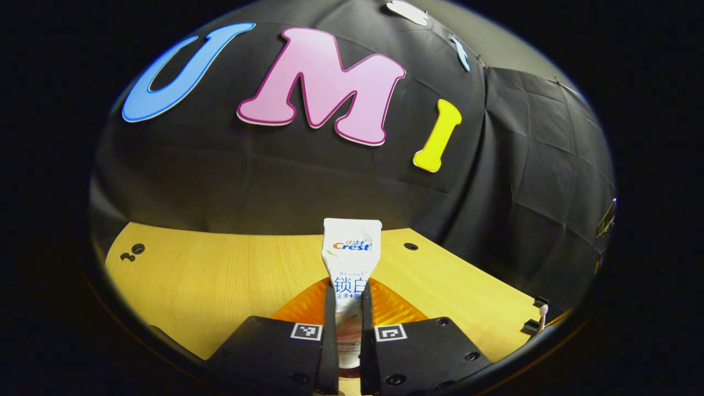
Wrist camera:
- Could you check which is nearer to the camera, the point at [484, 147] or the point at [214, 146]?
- The point at [214, 146] is closer.
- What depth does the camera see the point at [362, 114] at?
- Around 36.5 cm.
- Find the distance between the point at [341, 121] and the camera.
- The depth is 35.2 cm.
